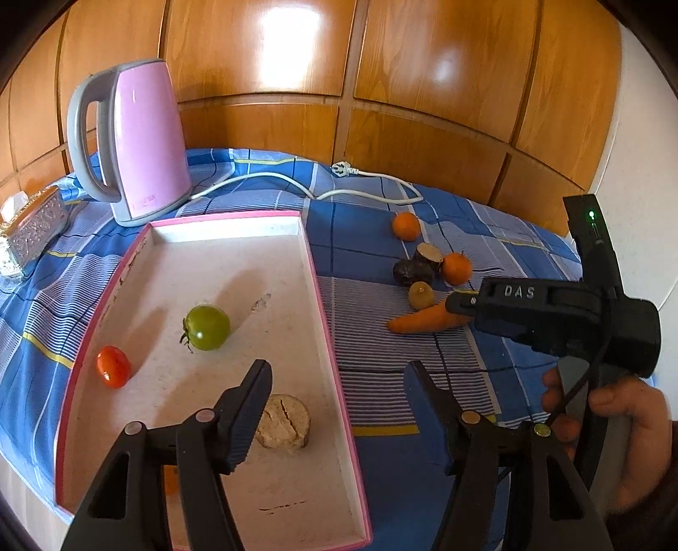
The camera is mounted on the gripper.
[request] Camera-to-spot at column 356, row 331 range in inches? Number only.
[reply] 8.3
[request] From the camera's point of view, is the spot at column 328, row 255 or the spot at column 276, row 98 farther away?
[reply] spot at column 276, row 98
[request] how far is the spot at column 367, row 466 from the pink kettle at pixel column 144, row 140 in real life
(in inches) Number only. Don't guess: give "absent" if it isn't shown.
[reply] 16.0
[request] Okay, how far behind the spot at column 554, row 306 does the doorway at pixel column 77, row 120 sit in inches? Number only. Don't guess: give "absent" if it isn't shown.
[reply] absent
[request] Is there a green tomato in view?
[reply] Yep
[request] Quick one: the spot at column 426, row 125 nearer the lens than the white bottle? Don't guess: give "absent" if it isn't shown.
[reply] absent
